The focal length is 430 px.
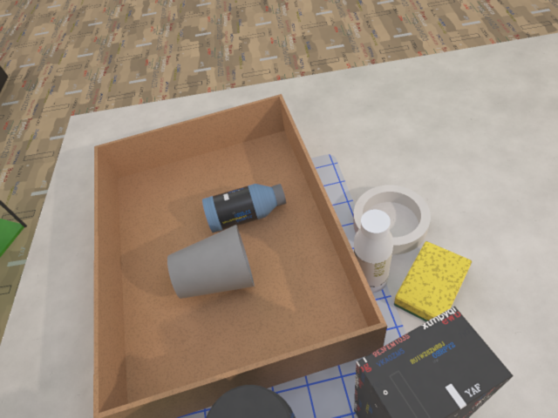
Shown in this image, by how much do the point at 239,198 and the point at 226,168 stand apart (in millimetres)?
122

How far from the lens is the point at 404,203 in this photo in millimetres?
599

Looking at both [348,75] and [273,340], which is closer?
[273,340]

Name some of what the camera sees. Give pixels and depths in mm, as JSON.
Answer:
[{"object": "bottle", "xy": [374, 248], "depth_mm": 455}, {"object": "sponge", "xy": [432, 282], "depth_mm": 502}]

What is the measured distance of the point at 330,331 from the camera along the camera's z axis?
50.4 cm

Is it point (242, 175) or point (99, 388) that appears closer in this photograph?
point (99, 388)

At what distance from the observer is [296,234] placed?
593 mm

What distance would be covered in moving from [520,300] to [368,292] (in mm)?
196

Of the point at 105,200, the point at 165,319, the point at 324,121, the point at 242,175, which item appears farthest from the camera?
the point at 324,121

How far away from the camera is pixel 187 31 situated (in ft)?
8.212

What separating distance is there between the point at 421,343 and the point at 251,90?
1.992 feet

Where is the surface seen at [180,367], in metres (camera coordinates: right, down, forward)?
(-0.116, 0.187, 0.501)

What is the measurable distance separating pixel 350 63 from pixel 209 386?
196.9 cm

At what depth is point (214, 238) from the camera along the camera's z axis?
51.7cm

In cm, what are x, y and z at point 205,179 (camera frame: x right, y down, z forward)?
(-11.8, -4.7, 67.9)

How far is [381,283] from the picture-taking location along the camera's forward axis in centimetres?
51.4

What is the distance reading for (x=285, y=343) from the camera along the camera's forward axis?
50.2 centimetres

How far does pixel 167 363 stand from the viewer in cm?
50.6
